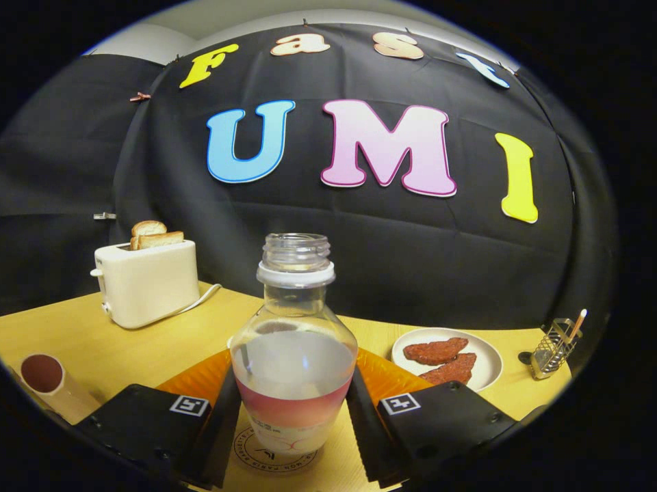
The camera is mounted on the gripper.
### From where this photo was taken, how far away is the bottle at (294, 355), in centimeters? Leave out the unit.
8.2

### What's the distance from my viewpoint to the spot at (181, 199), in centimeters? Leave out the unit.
64.7

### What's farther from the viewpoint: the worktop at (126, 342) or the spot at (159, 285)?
spot at (159, 285)

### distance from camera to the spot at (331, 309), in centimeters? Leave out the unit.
57.7

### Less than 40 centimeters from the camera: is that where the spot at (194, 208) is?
no

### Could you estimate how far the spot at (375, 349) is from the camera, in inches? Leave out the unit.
13.3

